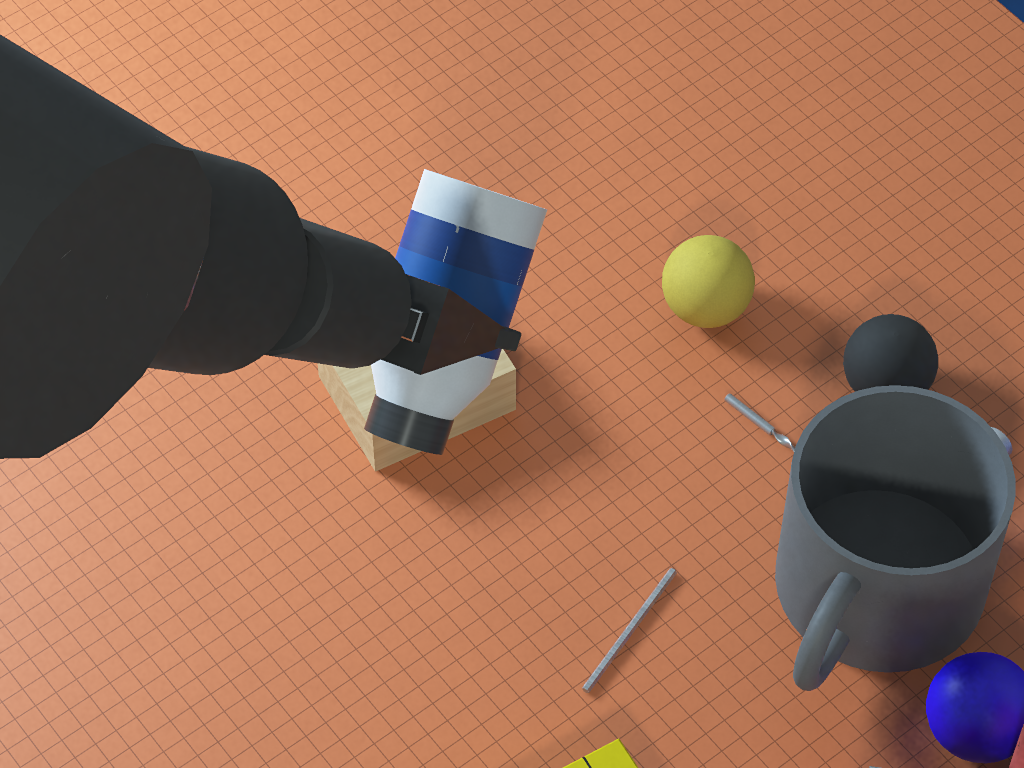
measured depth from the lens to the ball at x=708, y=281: 114 cm.
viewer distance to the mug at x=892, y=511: 111 cm.
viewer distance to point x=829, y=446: 108 cm.
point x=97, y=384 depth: 70 cm.
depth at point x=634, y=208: 121 cm.
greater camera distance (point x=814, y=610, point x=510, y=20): Point x=510, y=20.
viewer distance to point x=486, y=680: 107 cm.
